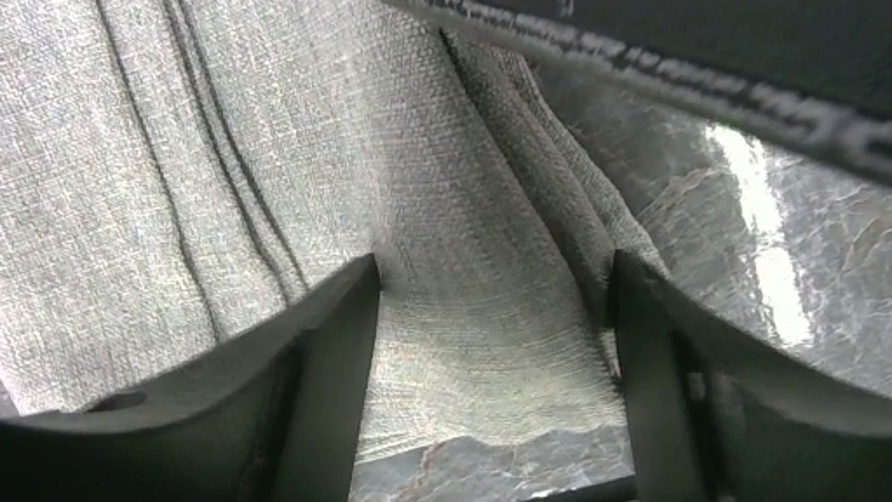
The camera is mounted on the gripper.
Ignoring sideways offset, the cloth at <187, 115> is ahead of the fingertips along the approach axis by 4cm.
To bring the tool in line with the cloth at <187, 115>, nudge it left.
